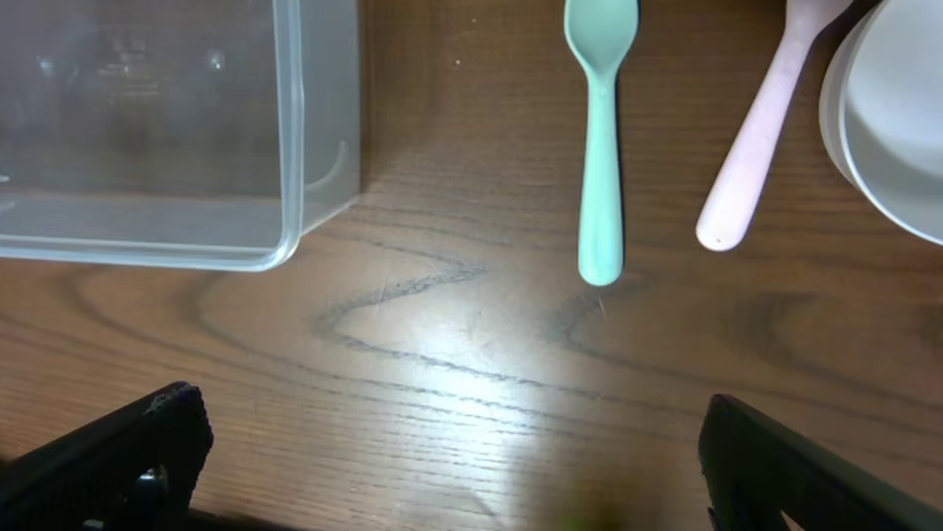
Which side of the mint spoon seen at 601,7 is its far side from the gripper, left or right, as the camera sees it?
right
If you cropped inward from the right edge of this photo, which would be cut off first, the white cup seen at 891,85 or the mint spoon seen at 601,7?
the white cup
